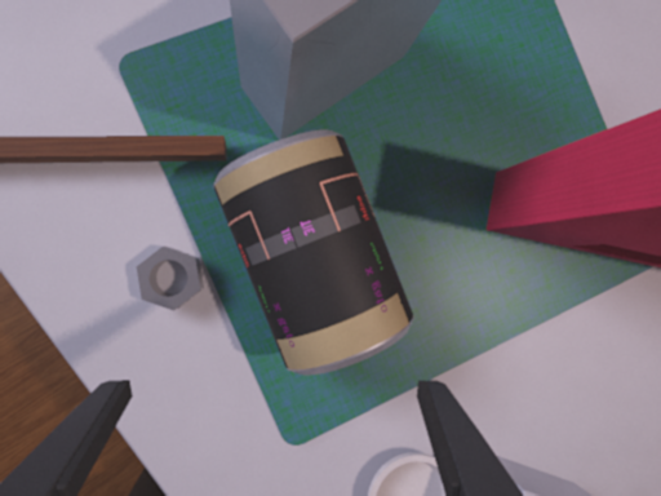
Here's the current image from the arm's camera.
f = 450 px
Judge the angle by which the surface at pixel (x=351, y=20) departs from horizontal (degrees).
Approx. 90°

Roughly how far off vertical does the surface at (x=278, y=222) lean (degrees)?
Approx. 67°

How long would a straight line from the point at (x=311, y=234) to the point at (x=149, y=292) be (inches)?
Approx. 4.2 inches

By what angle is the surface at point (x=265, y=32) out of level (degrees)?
Approx. 90°

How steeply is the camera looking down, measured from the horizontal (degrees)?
Approx. 82°

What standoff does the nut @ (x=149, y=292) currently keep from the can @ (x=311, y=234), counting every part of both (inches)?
Approx. 1.1 inches

